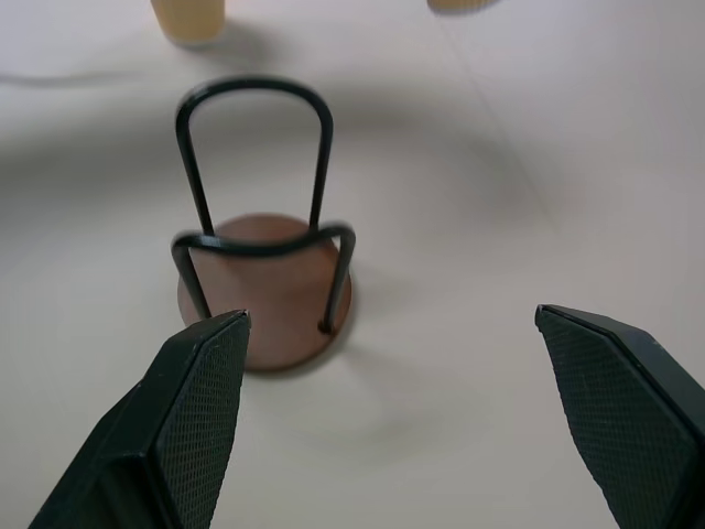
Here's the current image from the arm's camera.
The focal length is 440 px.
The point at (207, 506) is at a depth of 0.073 m.
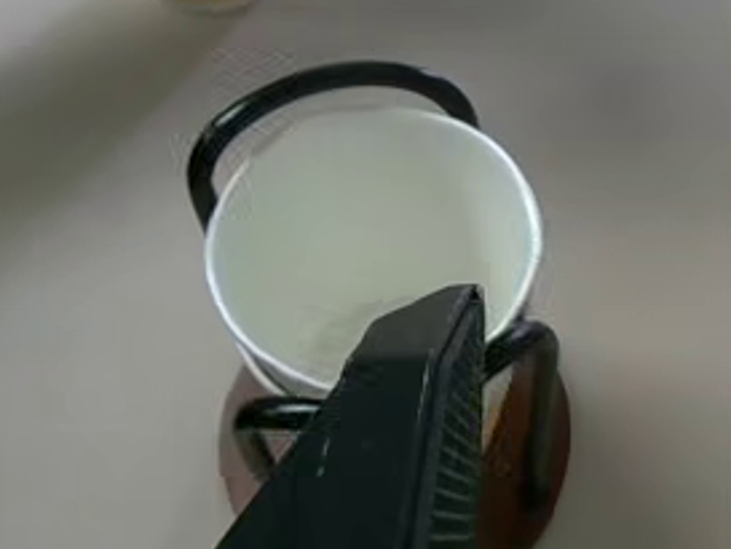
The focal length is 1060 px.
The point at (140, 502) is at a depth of 0.323 m.
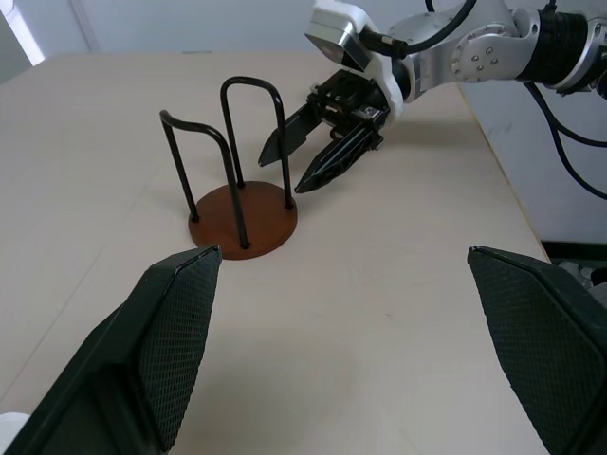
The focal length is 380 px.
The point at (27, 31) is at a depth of 0.928 m.
